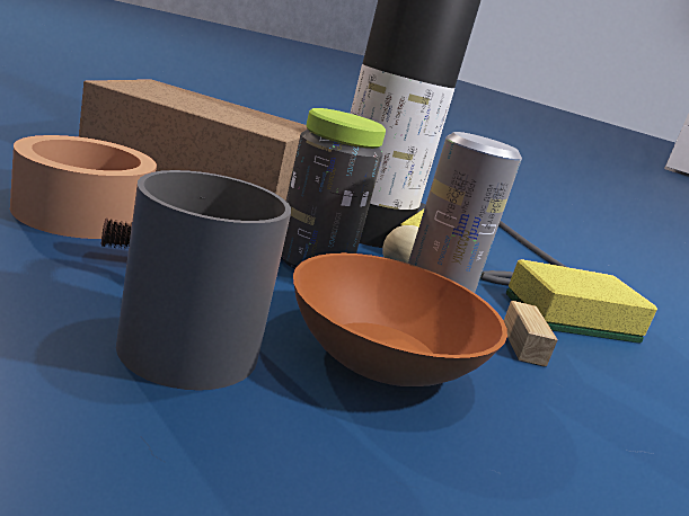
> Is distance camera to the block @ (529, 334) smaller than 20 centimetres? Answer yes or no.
no
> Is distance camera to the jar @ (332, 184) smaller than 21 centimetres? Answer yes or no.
no
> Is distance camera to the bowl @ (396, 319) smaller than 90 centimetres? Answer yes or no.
yes
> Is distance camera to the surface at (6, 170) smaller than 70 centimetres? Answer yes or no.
yes
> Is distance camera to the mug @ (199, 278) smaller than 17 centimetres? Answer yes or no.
no
